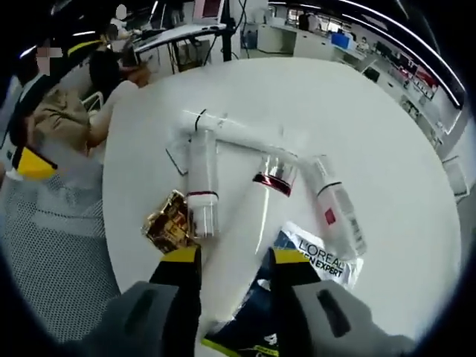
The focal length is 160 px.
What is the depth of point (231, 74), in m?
0.328
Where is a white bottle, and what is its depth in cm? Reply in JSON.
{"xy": [344, 236], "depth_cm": 11.9}
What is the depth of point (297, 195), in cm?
16.6
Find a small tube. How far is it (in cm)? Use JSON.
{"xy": [202, 196], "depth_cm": 13.5}
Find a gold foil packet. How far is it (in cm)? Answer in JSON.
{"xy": [166, 226], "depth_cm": 14.5}
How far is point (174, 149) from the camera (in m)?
0.201
